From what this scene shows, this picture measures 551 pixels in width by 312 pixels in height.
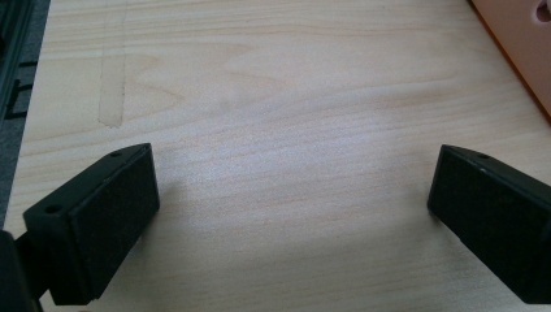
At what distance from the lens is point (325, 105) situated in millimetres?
112

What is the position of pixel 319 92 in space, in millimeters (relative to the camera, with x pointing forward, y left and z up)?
(114, -18, 26)

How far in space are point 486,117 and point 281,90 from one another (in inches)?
3.25

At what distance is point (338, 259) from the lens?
3.54 inches

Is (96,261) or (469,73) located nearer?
(96,261)

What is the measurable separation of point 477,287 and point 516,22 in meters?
0.104

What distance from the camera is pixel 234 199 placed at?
0.318 ft

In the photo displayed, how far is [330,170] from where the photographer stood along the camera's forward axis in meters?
0.102

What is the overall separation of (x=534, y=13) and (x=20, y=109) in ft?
3.640

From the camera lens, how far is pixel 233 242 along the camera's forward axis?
0.091 meters

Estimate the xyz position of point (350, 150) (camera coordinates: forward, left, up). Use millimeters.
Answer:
(105, -28, 2)

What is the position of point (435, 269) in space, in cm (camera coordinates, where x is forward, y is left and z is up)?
(8.9, -5.1, -3.6)

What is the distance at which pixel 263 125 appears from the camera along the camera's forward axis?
4.26 inches

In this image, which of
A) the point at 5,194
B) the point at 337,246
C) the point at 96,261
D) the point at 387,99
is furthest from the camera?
the point at 5,194

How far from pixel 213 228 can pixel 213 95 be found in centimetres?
5.2

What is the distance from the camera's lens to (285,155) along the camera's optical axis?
0.103 metres

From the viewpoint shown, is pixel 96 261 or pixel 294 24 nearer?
pixel 96 261

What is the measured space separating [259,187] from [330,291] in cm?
4.0

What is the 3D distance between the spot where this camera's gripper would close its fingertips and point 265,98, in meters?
0.029

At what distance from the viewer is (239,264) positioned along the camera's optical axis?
0.089 metres

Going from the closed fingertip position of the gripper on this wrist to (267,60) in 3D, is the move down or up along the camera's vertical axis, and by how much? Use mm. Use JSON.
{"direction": "up", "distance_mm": 43}

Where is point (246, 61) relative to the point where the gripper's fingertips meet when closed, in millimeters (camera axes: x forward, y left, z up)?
(8, 22, 42)

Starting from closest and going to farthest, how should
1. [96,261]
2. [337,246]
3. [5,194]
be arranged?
[96,261]
[337,246]
[5,194]

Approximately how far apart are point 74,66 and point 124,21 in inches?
1.19

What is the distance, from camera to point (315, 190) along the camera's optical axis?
0.324 feet

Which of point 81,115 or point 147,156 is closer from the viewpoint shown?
point 147,156

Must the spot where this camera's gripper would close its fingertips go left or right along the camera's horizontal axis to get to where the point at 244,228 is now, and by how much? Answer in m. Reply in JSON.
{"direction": "left", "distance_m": 0.020}
